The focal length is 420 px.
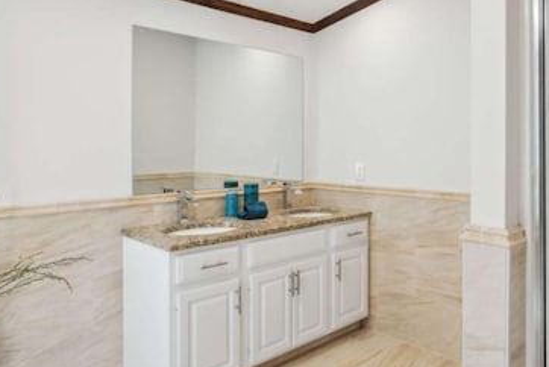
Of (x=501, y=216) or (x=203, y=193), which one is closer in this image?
(x=501, y=216)

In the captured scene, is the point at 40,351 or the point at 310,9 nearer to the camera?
the point at 40,351

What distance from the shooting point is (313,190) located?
131 inches

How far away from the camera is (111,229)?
2482 millimetres

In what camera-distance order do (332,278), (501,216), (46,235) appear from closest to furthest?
(501,216) < (46,235) < (332,278)

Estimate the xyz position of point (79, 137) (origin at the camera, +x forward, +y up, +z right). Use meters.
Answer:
(2.37, 0.25, -0.97)

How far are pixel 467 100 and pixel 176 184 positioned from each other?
1.83m

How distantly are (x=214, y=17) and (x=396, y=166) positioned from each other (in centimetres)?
154

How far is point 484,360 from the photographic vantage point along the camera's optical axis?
135cm

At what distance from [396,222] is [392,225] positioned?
4cm

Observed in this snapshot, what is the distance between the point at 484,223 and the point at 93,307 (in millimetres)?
2017

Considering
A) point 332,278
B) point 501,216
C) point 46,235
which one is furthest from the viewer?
point 332,278

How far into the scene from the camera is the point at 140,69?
256 cm

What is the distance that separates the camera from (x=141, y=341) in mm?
2380

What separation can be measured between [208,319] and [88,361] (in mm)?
695

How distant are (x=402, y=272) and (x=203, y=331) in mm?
1293

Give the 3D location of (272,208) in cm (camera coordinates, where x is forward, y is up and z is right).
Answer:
(315, -17, 1)

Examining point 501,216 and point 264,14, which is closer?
point 501,216

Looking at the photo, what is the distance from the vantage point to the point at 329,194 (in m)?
3.20

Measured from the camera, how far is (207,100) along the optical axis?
2.87m

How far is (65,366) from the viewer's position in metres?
2.40

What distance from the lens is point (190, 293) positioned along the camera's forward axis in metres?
2.18

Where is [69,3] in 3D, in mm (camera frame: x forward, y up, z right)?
(2293, 923, -1018)
